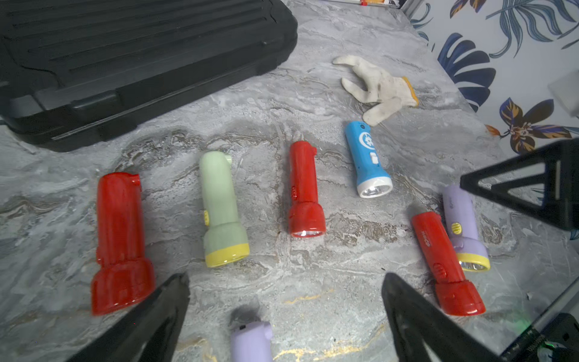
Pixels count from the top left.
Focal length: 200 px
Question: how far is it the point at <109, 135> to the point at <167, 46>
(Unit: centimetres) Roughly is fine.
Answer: 12 cm

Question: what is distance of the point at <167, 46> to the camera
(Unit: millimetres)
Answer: 236 mm

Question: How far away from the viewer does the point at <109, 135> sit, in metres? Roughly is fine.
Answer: 0.24 m

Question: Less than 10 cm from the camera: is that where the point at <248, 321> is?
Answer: no

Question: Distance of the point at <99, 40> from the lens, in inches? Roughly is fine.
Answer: 9 in

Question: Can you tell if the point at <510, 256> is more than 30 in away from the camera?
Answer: no

